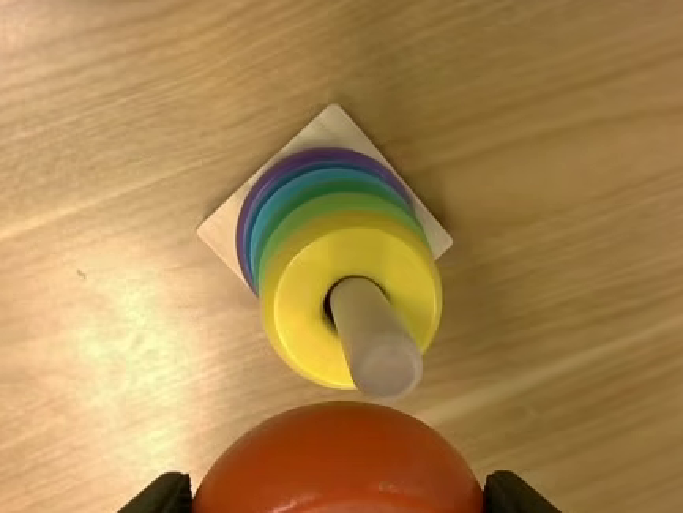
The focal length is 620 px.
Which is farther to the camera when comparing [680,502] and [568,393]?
[680,502]

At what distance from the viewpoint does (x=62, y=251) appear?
0.286 meters

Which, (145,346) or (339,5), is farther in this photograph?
(145,346)

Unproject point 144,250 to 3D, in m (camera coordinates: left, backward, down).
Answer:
(0.093, -0.290, -0.003)

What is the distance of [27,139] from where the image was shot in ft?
0.903

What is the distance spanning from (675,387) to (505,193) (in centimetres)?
14.9

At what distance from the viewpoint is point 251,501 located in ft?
0.241

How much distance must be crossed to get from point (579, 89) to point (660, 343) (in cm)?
14.1

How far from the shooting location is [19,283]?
0.287 m

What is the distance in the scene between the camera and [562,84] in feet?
0.971

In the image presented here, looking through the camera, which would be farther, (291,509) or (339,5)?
(339,5)

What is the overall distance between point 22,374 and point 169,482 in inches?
9.96

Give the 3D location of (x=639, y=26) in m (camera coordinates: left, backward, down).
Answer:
(-0.138, -0.294, -0.107)

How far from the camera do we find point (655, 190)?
0.311 m

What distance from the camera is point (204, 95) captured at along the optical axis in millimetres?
280

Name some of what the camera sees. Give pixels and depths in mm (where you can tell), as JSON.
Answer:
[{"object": "yellow ring", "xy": [297, 313]}, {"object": "orange ring", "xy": [341, 471]}, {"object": "peg", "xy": [374, 343], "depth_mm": 115}]

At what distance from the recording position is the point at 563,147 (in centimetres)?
30.2

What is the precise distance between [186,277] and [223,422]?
0.256ft
